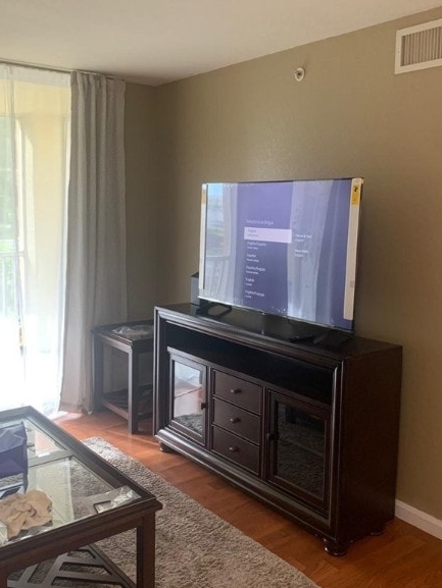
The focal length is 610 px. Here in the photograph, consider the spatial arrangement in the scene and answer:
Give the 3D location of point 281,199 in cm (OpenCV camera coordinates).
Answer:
(29, -45, 290)

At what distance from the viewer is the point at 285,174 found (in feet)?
10.8

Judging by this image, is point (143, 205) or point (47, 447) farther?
point (143, 205)

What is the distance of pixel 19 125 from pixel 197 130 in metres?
1.11

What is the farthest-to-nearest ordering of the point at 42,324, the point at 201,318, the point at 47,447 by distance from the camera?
1. the point at 42,324
2. the point at 201,318
3. the point at 47,447

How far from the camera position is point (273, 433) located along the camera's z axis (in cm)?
276

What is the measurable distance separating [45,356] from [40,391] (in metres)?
0.23

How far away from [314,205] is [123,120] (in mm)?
1918

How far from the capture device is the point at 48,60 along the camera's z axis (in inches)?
141

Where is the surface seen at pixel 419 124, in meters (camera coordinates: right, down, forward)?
(0.85, -0.73, 2.59)

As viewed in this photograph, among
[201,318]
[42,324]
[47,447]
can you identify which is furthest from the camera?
[42,324]

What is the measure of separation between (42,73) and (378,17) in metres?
2.10

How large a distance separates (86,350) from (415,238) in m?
2.36

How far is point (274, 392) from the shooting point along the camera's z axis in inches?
107

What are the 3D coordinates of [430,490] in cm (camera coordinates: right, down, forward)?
(91, 85, 265)

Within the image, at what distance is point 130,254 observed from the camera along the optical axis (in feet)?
14.3

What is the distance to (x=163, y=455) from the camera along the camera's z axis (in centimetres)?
345

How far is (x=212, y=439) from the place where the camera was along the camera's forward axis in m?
3.14

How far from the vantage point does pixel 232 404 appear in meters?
2.99

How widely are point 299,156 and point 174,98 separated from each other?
4.42 ft

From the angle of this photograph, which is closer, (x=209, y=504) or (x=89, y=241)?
(x=209, y=504)

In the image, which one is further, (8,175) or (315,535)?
(8,175)

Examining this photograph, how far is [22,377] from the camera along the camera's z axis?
152 inches
